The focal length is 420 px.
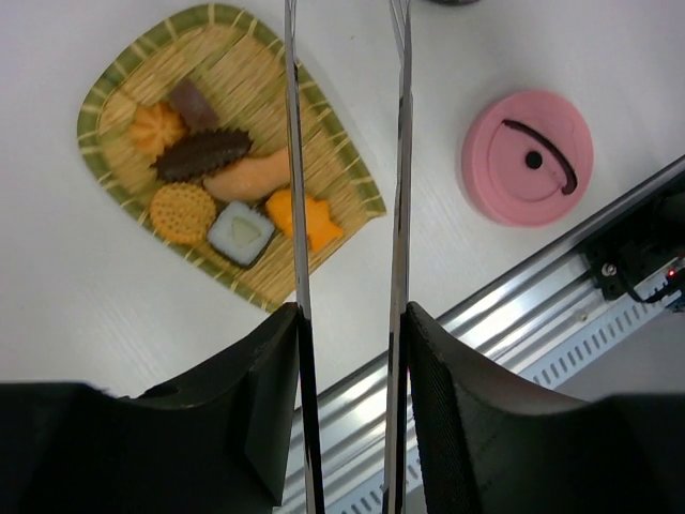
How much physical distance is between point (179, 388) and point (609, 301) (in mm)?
461

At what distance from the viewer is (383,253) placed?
37.7 cm

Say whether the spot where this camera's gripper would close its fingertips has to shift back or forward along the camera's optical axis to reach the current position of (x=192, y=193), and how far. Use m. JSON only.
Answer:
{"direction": "forward", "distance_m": 0.168}

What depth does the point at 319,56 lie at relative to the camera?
344 mm

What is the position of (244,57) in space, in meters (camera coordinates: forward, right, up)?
(0.313, -0.078, 0.151)

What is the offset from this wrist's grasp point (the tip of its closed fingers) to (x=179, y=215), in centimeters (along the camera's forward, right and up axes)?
(15.8, -12.6, 5.0)

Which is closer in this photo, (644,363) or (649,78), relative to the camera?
(649,78)

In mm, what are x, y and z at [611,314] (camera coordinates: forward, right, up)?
(429, 273, -59)

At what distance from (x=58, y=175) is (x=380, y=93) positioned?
266mm

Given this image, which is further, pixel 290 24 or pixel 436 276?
pixel 436 276

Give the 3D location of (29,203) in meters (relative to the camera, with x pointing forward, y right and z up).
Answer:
(0.318, -0.245, 0.041)

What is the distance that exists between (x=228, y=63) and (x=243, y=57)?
0.042 ft

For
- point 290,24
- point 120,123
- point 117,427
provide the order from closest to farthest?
point 117,427
point 120,123
point 290,24

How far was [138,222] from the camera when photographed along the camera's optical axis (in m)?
0.303

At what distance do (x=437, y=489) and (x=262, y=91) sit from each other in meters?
0.306

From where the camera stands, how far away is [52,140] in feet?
1.035

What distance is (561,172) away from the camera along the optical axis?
1.256 feet

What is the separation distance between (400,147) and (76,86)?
260 millimetres

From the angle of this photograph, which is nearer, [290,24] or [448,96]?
[290,24]

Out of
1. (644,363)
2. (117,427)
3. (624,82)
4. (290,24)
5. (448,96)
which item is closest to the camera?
(117,427)

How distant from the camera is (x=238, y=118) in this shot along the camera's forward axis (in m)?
0.330

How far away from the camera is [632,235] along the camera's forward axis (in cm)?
41.0

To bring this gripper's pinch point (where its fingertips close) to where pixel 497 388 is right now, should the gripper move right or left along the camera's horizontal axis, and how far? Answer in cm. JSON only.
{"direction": "right", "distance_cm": 2.6}

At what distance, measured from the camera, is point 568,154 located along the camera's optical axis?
15.01 inches

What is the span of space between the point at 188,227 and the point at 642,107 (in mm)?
438

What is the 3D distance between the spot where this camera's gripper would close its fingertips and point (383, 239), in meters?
0.231

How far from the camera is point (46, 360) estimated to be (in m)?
0.335
